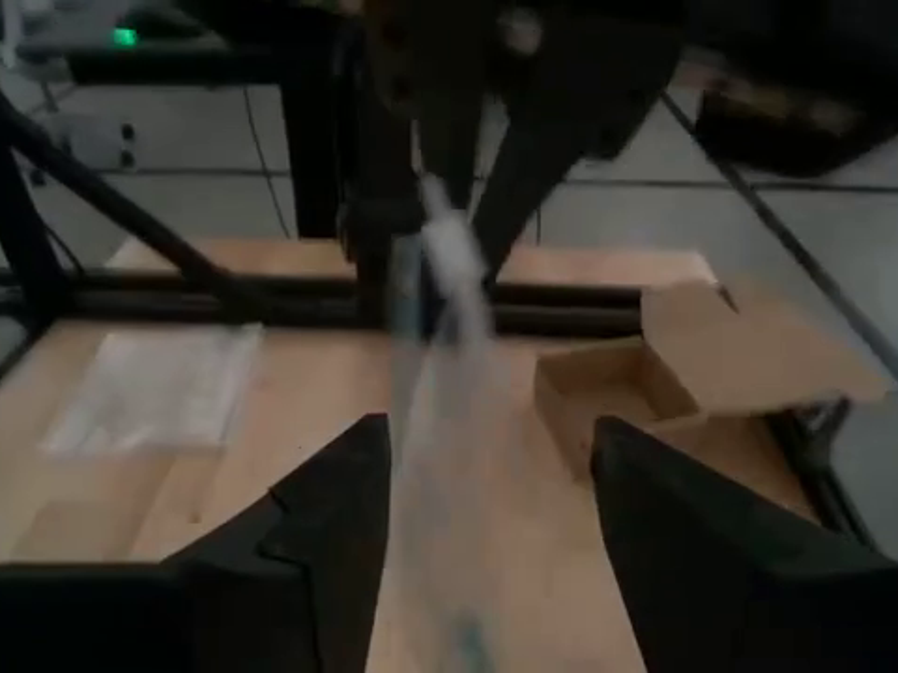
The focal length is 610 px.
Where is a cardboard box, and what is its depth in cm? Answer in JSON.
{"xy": [730, 361], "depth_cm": 51.7}
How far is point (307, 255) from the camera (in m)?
0.752
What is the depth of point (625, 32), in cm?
12.5
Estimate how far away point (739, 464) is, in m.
0.508
